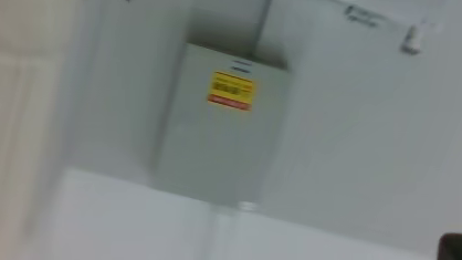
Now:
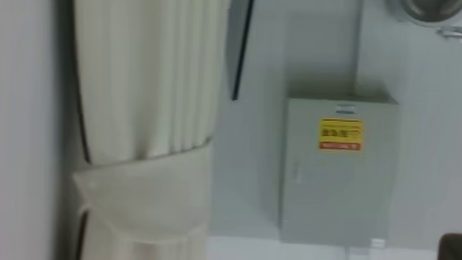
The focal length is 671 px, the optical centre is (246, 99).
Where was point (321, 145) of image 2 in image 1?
[210, 97]
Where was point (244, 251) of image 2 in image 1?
[110, 190]
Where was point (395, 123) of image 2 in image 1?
[286, 92]
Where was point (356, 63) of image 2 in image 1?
[262, 25]
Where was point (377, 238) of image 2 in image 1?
[246, 201]
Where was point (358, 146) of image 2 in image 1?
[246, 106]
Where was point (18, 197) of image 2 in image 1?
out of view
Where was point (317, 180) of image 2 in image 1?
[199, 133]
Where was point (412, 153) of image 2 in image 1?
[296, 125]
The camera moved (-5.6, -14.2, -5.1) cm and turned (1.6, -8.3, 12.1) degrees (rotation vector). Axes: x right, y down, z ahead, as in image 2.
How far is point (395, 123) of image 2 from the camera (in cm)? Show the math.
In image 1: (286, 92)
Lens distortion: small
Corrected for the turn = (286, 92) rotated by (-1.6, 8.3, -12.1) degrees = (384, 92)
Shift in y = 92 - 123 = -31 px
Pixels from centre = 92 - 99 = -7 px
Depth = (focal length * move down - pixels from centre * move ahead) / shift = (671 * (-14.2) - (-7) * (-5.1)) / (-31) = (-9528.2 - 35.7) / (-31) = -9563.9 / (-31) = 308.5 cm
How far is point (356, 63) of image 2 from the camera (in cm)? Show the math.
In image 1: (262, 25)
Lens distortion: small
Corrected for the turn = (262, 25) rotated by (-1.6, 8.3, -12.1) degrees = (345, 31)
Shift in y = 31 - 63 = -32 px
Pixels from centre = 31 - 99 = -68 px
Depth = (focal length * move down - pixels from centre * move ahead) / shift = (671 * (-14.2) - (-68) * (-5.1)) / (-32) = (-9528.2 - 346.8) / (-32) = -9875 / (-32) = 308.6 cm
